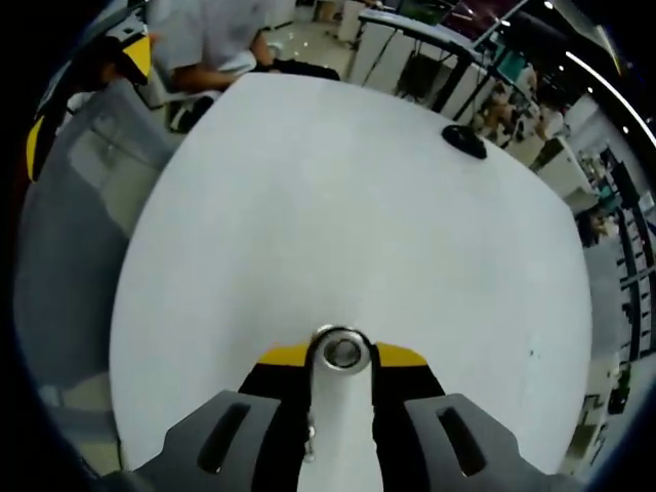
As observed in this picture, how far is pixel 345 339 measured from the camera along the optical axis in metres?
0.129

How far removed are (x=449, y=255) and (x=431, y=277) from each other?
0.140 ft

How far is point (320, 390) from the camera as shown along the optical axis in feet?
0.543

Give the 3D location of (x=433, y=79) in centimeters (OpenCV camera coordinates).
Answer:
(97.7, -171.8, 150.9)

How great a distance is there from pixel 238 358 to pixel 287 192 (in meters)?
0.176

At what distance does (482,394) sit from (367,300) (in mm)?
206

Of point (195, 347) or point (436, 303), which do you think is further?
point (436, 303)

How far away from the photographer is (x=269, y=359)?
0.084 m

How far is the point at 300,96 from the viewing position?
0.303m

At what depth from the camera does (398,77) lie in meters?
1.446

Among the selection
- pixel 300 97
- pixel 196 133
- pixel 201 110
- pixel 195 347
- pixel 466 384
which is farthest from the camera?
pixel 201 110

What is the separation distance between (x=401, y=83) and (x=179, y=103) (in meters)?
1.983

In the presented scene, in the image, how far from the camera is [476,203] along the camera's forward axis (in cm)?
28.5

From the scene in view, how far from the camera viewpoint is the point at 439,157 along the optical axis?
12.04 inches

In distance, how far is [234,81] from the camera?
1.513 feet

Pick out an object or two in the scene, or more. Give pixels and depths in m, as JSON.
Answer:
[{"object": "washer", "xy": [340, 352], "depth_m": 0.128}]

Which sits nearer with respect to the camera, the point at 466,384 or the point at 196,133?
the point at 466,384

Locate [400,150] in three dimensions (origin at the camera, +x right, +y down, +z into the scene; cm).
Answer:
(9.6, -15.0, 29.0)
